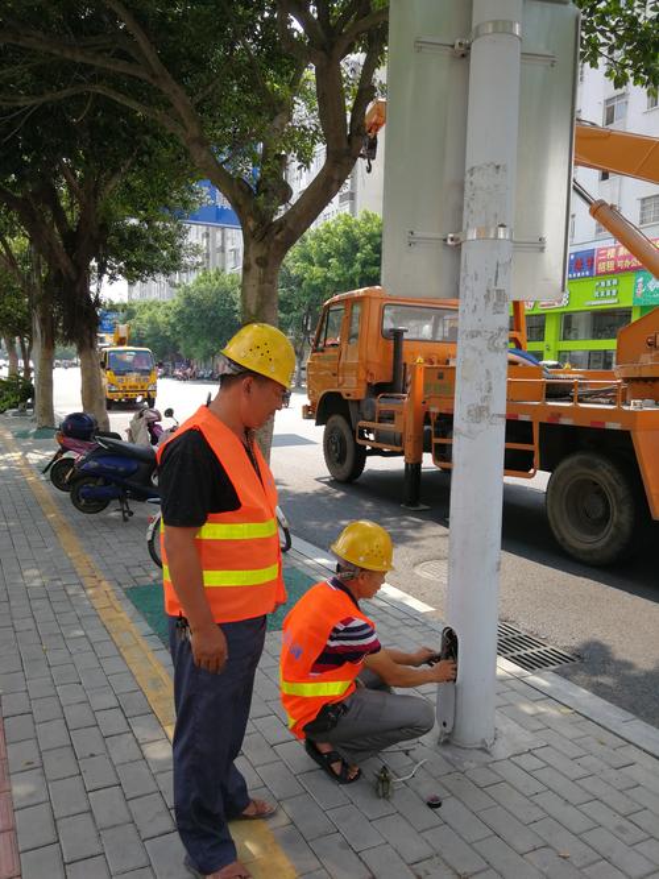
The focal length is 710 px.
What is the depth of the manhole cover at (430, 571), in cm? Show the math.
Edges: (414, 571), (447, 571)
True span: about 29.2 cm
Apparent span = 447 - 414 = 33 px
Distance from the camera = focal length * true span / apparent span = 710 * 29.2 / 33 = 628.2 cm
